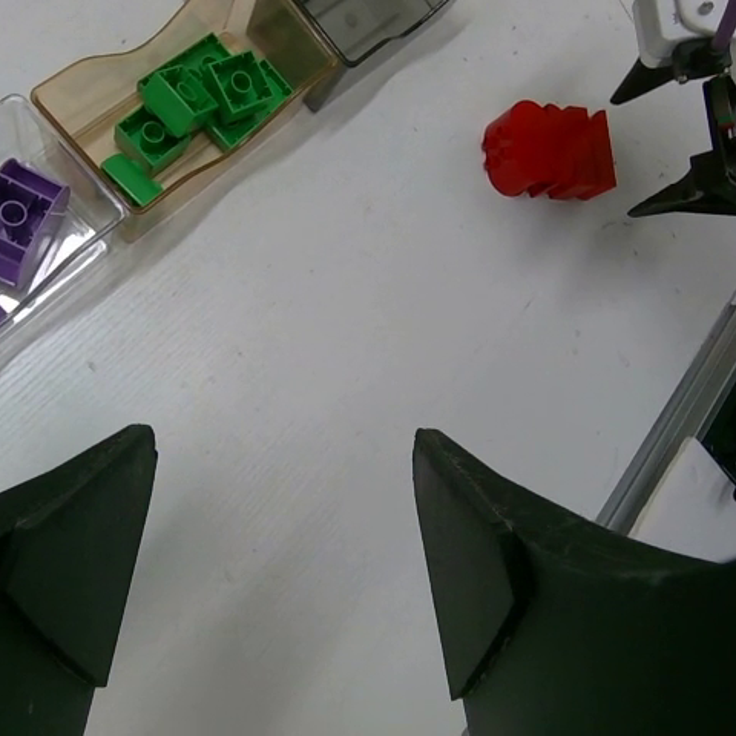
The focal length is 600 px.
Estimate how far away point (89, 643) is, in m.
0.108
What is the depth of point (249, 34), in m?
0.405
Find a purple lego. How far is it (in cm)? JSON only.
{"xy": [16, 221], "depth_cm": 32.2}
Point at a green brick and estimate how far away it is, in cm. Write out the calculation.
Location: (172, 92)
Endpoints: (159, 71), (196, 129)
Apparent size = sqrt((196 - 159)**2 + (129 - 71)**2) = 69 px
Real size ~ 3.7 cm
Distance = focal length * real size / apparent size = 600 * 3.7 / 69 = 32.2 cm
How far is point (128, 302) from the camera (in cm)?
36.6
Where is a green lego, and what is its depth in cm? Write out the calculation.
Location: (141, 137)
Endpoints: (125, 120), (174, 159)
Apparent size = sqrt((174 - 125)**2 + (159 - 120)**2) = 63 px
Real size ~ 3.5 cm
Distance = focal length * real size / apparent size = 600 * 3.5 / 63 = 33.3 cm
